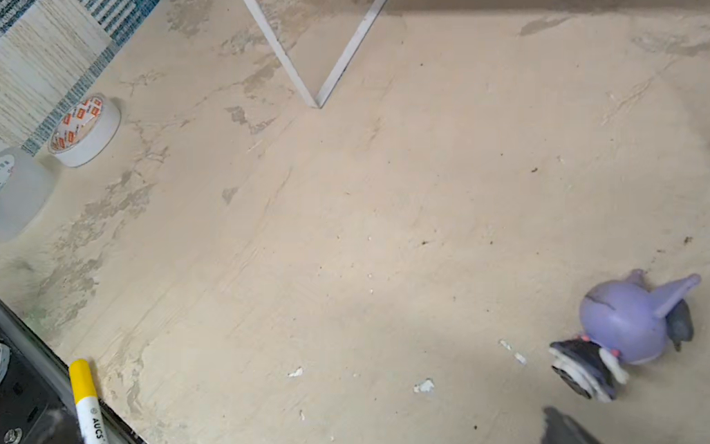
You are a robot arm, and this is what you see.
direct distance point (383, 177)–point (652, 70) (mm): 180
point (652, 70) observed depth (mm): 306
point (354, 188) ↔ point (578, 146) distance (mm): 148
